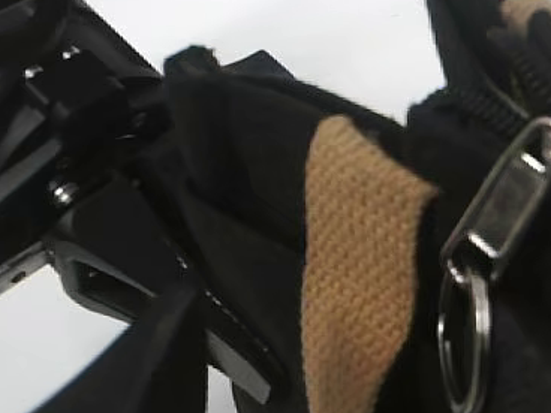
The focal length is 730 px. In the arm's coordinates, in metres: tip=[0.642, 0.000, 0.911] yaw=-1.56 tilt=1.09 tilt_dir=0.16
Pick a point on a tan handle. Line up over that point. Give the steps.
Tan handle: pixel (352, 294)
Where the gripper would land: (359, 375)
Gap right in the picture ≈ 0.002 m
Gap up in the picture ≈ 0.012 m
Picture right, in the arm's axes = (cos(yaw), sin(yaw)) = (cos(-1.56), sin(-1.56)) = (0.011, -1.000)
Picture up, in the arm's axes = (-sin(yaw), cos(yaw)) = (1.000, 0.011)
Move = gap right × picture right + gap up × picture up = 0.002 × (0.011, -1.000) + 0.012 × (1.000, 0.011) = (0.012, -0.002) m
Goal = tip + move = (0.642, 0.000) + (0.012, -0.002) = (0.654, -0.002) m
Distance to move = √(0.012² + (-0.002)²) = 0.012 m
Lined up before moving (within 0.02 m)? 0.012 < 0.02, so yes
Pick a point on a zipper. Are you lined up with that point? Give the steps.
Zipper: pixel (524, 193)
Where the gripper would land: (359, 375)
Gap right in the picture ≈ 0.034 m
Gap up in the picture ≈ 0.011 m
Picture right, in the arm's axes = (cos(yaw), sin(yaw)) = (cos(-1.56), sin(-1.56)) = (0.011, -1.000)
Picture up, in the arm's axes = (-sin(yaw), cos(yaw)) = (1.000, 0.011)
Move = gap right × picture right + gap up × picture up = 0.034 × (0.011, -1.000) + 0.011 × (1.000, 0.011) = (0.011, -0.034) m
Goal = tip + move = (0.642, 0.000) + (0.011, -0.034) = (0.653, -0.034) m
Distance to move = √(0.011² + (-0.034)²) = 0.036 m
Lined up (within 0.02 m)? 0.036 ≥ 0.02, so no
